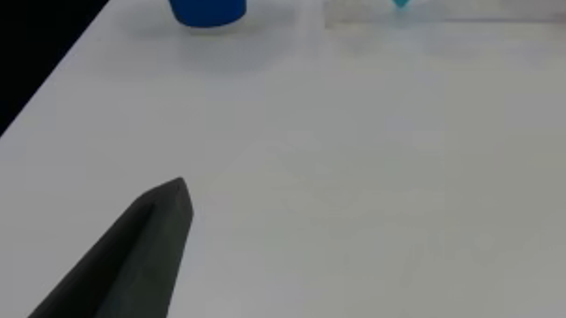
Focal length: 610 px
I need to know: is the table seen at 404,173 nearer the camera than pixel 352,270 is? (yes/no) no
